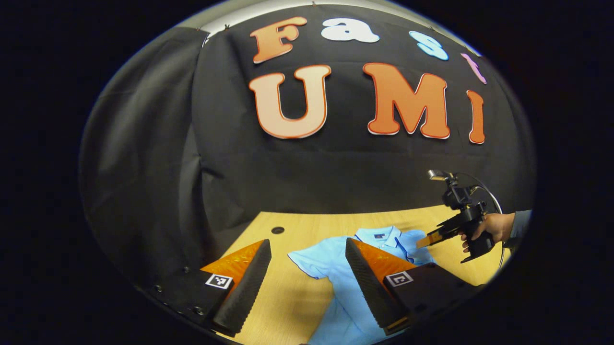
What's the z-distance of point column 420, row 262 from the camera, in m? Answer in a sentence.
In this image, the depth of point column 420, row 262 is roughly 0.29 metres.

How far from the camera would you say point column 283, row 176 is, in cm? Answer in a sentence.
In this image, the depth of point column 283, row 176 is roughly 66 centimetres.

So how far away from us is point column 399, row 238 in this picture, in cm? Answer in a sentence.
In this image, the depth of point column 399, row 238 is roughly 43 centimetres.

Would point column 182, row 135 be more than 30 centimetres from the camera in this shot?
yes

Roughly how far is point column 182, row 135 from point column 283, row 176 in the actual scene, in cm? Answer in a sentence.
The real-world distance between point column 182, row 135 and point column 283, row 176 is approximately 52 centimetres.

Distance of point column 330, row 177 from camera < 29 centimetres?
no

